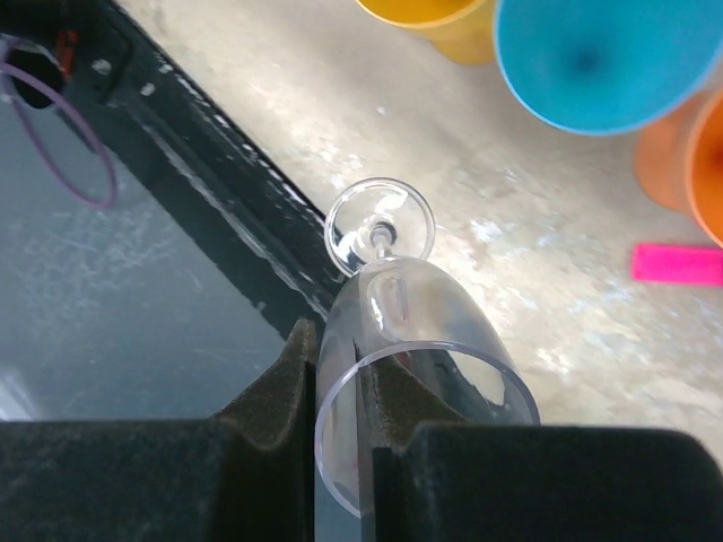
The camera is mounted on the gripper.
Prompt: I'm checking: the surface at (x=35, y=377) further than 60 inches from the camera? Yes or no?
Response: No

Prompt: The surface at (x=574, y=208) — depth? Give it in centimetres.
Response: 35.6 centimetres

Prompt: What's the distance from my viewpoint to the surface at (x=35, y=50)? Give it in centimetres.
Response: 47.6 centimetres

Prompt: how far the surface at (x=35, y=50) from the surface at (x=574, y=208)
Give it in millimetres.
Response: 523 millimetres

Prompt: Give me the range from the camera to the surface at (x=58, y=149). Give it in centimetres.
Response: 50.9 centimetres

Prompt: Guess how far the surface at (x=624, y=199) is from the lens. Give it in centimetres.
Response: 34.4 centimetres

